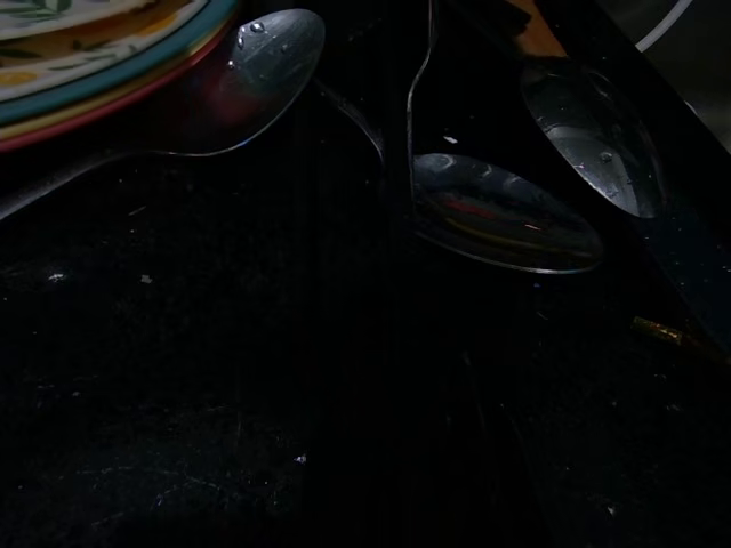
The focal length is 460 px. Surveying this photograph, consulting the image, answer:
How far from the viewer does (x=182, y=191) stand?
0.395 feet

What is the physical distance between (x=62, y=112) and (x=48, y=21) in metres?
0.029

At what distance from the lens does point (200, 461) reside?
0.104 meters

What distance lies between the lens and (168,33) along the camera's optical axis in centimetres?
12.7

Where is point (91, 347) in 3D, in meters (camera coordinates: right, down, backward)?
(-0.067, 0.017, -0.110)

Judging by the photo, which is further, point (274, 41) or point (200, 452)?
point (274, 41)

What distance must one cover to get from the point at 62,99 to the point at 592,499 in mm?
173

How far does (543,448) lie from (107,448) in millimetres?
112

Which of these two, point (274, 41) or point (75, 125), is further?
point (274, 41)

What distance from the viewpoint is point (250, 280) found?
0.392ft

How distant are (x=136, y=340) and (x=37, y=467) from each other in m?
0.036

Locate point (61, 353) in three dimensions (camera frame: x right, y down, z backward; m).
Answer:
(-0.073, 0.018, -0.108)

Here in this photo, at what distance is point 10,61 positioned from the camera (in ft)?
0.365

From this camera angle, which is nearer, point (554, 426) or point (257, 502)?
point (257, 502)

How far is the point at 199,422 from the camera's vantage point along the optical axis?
0.352ft

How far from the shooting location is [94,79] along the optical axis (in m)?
0.116

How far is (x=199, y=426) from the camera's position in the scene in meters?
0.107

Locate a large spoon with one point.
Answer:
(503, 210)
